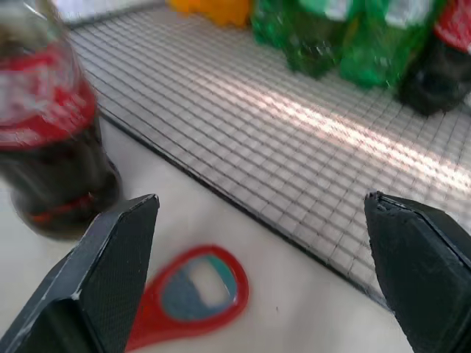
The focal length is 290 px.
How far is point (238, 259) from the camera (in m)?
0.173
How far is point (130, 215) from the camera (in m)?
0.078
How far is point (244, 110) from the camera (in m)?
0.276
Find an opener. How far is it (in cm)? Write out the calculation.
Location: (193, 292)
Opposite edges: (174, 259), (192, 335)
Size in pixels = sqrt((192 - 174)^2 + (335 - 259)^2) = 78 px
Real size: about 4.1 cm
Depth = focal length * real size / size in pixels = 290 * 4.1 / 78 = 15.2 cm
